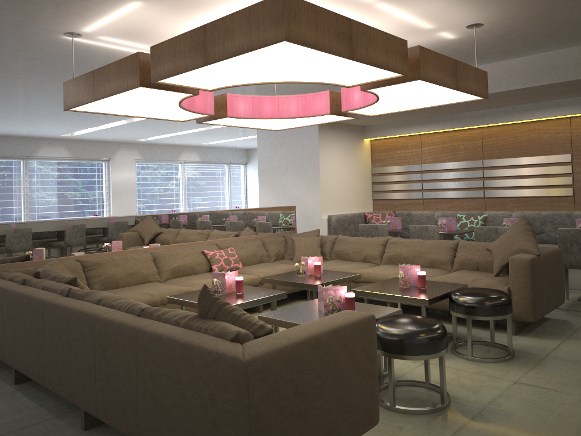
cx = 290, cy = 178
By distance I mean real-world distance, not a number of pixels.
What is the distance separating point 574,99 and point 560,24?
2.00 metres

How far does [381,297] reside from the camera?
12.2 ft

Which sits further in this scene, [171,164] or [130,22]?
[171,164]

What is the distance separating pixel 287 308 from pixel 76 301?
1.31 metres

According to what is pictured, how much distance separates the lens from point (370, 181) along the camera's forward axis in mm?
7930

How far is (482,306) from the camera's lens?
337 centimetres

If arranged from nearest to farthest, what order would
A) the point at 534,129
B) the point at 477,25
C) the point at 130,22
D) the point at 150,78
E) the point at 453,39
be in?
the point at 150,78 → the point at 130,22 → the point at 477,25 → the point at 453,39 → the point at 534,129

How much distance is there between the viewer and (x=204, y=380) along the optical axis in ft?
5.97

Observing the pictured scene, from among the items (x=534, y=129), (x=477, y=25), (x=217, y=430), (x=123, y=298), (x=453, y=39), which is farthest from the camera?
(x=534, y=129)

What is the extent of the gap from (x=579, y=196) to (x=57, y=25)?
580 centimetres

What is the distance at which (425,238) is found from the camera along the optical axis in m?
5.72

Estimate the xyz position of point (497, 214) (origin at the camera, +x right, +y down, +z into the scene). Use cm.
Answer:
(266, 47, 645)

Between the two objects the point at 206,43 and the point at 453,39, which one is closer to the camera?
the point at 206,43

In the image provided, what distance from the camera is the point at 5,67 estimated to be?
16.1 feet

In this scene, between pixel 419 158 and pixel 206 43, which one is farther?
pixel 419 158

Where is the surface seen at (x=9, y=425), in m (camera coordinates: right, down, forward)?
(-1.49, 1.31, 2.66)

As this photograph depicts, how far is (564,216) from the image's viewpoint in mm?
5913

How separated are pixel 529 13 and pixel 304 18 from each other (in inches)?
91.2

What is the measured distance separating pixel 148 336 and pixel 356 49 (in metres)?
1.79

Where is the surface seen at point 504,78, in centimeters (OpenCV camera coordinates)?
(226, -106, 530)

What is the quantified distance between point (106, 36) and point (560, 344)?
4.23 meters

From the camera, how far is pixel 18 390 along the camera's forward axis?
3152mm

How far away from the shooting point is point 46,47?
14.2ft
